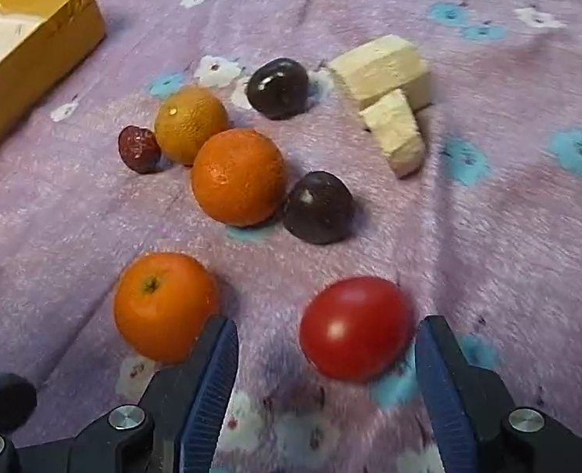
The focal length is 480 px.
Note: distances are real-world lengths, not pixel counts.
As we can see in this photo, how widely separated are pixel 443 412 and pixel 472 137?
0.399ft

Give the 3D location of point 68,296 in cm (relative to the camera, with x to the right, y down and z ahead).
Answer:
(-8.9, 2.5, 17.9)

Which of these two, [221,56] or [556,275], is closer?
[556,275]

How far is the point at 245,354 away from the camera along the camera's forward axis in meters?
0.149

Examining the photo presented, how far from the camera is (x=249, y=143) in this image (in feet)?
0.539

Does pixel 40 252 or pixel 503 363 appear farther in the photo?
pixel 40 252

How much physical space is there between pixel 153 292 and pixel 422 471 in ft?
0.306

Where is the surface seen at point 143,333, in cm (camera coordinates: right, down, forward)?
(-4.5, 3.0, 14.0)

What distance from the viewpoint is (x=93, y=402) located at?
0.151 metres

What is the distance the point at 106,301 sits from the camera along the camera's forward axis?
174 mm

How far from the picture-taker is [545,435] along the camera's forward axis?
7.1 cm

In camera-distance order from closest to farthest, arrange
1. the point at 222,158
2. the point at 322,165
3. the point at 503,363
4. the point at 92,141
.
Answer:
the point at 503,363, the point at 222,158, the point at 322,165, the point at 92,141

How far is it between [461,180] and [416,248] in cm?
3.3

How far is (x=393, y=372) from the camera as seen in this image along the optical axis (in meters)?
0.136

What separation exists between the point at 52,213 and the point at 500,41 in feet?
0.756

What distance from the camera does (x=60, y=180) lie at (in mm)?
219

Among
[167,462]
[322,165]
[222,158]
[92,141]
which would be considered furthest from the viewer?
[92,141]

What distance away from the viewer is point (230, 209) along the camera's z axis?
16.4cm

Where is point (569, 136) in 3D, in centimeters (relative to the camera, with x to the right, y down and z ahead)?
(11.3, -3.9, 16.9)

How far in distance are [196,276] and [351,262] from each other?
5.2 cm

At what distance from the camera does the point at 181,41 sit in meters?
0.264

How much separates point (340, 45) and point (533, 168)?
0.115m

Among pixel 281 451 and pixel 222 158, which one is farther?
pixel 222 158
